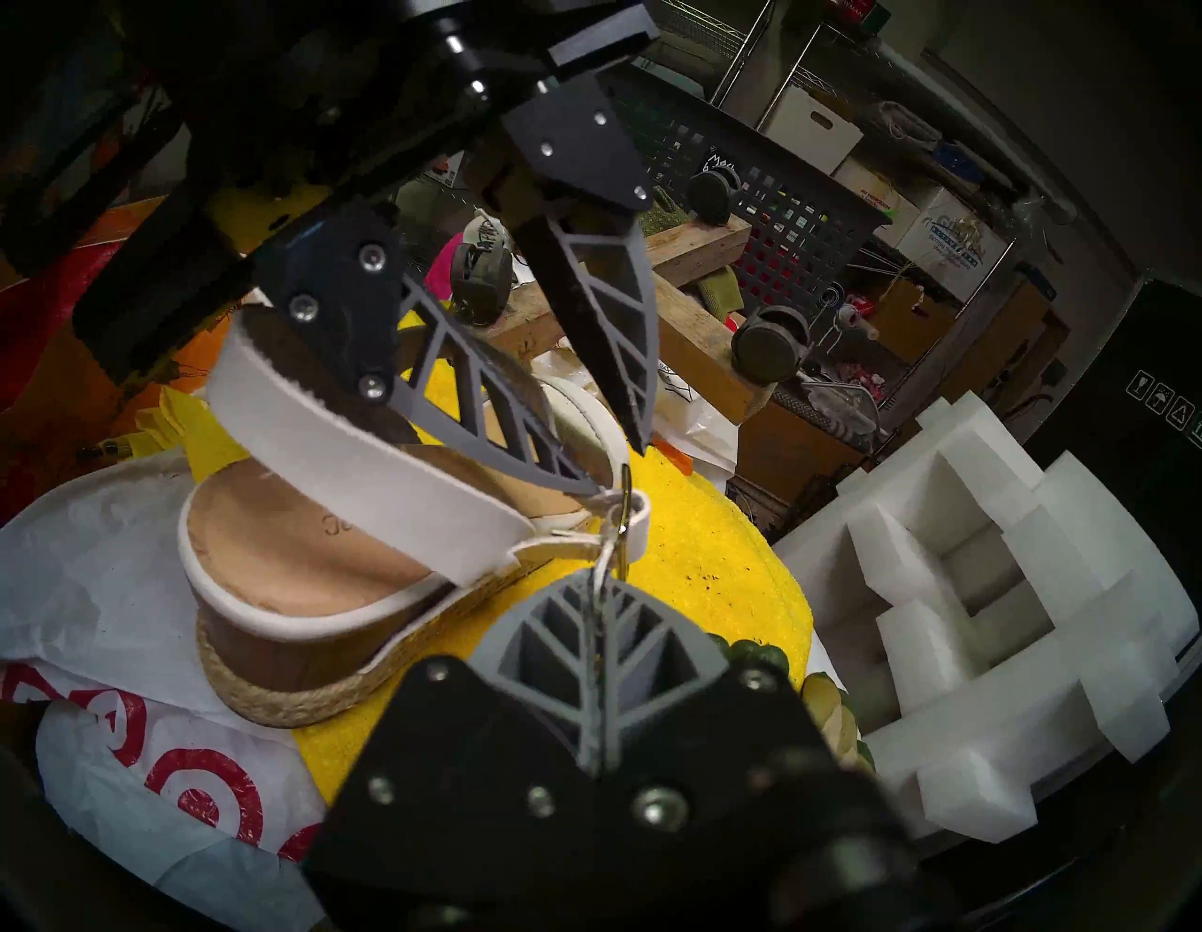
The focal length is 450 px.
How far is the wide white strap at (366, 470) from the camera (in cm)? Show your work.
Actual size ~ 7.5 cm
Edges: (216, 363), (499, 566)
Size in the image = sqrt((499 - 216)**2 + (566 - 363)**2) = 348 px
Distance = focal length * actual size / size in the image = 450 * 7.5 / 348 = 9.7 cm
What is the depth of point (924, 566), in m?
0.890
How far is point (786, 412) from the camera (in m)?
1.653
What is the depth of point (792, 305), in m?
0.680
